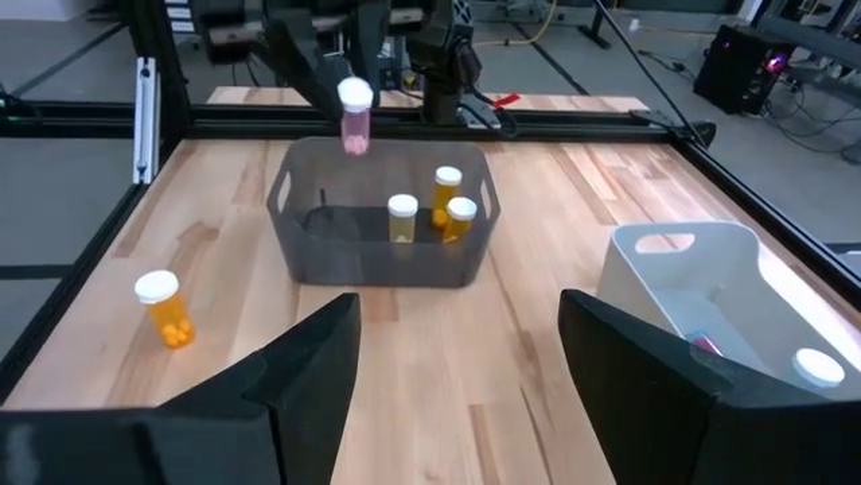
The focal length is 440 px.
### Give the sideways, vertical and forward/back distances from the fingertips to the pink medicine bottle. No need to be exact.
To get to the pink medicine bottle: 6cm to the left, 5cm up and 24cm forward.

### What left-right shift would put the TCP in line with the white cap seen at (156,287)? No need to be exact.
20cm to the left.

### Advance the TCP 41cm along its approach direction: would it remain short of the white cap seen at (156,287)?
no

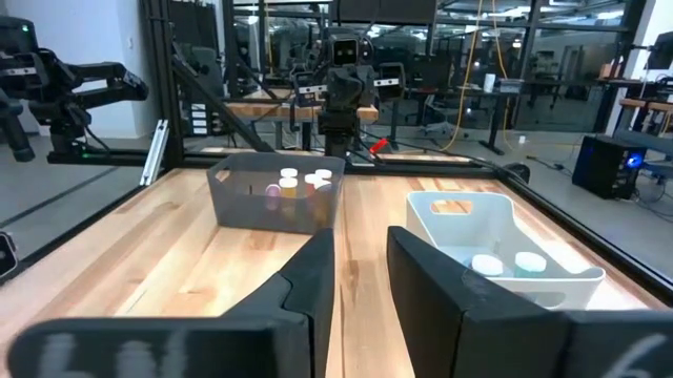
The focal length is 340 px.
### Give the sideways, vertical and forward/back distances from the fingertips to the white cap seen at (529,260). No need to be exact.
To get to the white cap seen at (529,260): 18cm to the right, 13cm down and 19cm forward.

### What left-right shift would put the TCP in line with the white bin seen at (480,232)? No need to be exact.
18cm to the right.

### Advance the TCP 65cm along its approach direction: would it remain short of the white bin?
no

